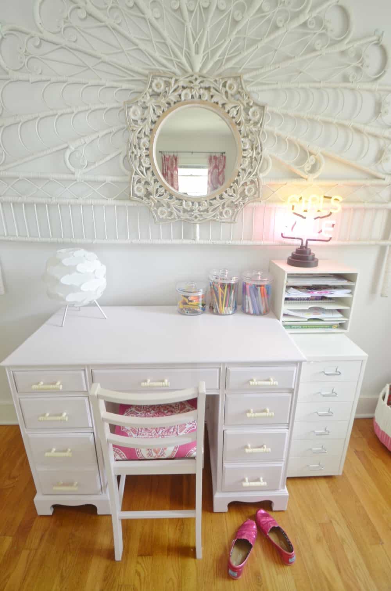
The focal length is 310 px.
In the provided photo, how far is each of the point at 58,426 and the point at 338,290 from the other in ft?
4.85

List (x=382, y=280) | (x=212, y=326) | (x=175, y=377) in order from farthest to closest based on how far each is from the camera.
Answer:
(x=382, y=280) → (x=212, y=326) → (x=175, y=377)

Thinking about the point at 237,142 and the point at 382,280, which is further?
the point at 382,280

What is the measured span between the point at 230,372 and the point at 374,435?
137cm

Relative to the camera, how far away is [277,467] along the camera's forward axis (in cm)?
146

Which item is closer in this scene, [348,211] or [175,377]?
[175,377]

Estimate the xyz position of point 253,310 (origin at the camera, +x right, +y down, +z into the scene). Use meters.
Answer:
(0.31, 0.08, 1.69)

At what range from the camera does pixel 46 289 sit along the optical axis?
178 centimetres

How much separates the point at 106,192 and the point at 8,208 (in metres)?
0.53

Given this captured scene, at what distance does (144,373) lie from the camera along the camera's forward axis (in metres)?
1.29

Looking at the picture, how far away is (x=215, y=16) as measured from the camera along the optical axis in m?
1.44

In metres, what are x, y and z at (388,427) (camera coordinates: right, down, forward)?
(1.13, 0.78, 1.85)

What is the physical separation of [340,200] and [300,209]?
195 mm

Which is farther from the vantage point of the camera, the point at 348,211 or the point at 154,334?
the point at 348,211

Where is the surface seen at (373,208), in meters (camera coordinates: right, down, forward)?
(0.98, -0.48, 1.73)

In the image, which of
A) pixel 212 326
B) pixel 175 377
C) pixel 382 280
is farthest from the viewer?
pixel 382 280

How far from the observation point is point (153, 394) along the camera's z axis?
1024 millimetres

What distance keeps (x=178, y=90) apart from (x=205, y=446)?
1.93m

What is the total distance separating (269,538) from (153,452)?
681 millimetres

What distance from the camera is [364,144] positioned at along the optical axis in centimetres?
164

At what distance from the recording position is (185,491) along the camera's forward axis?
1.64 m

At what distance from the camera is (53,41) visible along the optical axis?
1.45 m

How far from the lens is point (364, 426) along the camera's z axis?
6.85 ft
